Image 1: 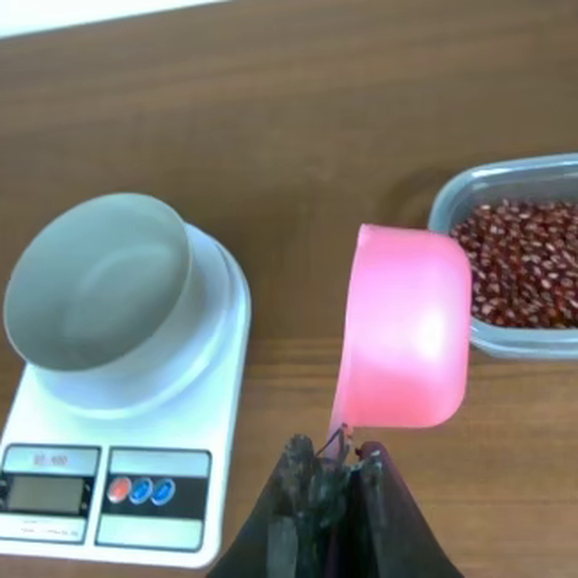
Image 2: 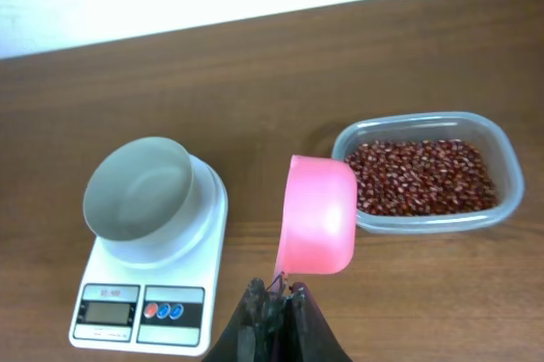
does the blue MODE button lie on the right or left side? Left.
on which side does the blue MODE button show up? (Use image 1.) Left.
